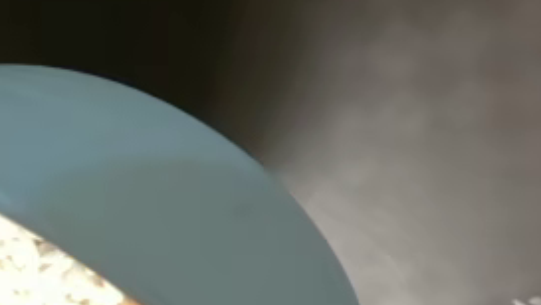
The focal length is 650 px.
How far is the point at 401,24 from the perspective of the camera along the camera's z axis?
6.29 inches

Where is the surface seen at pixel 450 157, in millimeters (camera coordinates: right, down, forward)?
(49, 1, 173)

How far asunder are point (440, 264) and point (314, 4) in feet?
0.272

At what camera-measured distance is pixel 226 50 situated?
0.527 ft

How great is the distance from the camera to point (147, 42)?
159 millimetres

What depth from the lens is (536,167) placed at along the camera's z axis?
0.175m

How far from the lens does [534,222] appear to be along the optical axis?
0.181 metres

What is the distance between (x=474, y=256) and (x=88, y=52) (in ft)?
0.386

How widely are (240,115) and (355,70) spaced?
3.1 centimetres

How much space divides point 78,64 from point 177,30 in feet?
0.080

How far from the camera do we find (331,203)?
17.6 cm

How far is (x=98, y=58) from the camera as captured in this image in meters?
0.160

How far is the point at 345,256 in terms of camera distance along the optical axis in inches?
7.15

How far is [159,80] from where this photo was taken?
0.162 m

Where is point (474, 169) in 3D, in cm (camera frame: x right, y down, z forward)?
(5.7, 0.5, 17.4)

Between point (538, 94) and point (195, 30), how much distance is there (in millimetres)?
90

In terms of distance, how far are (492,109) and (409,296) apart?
61mm

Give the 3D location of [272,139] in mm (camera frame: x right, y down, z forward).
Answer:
(1, -3, 169)
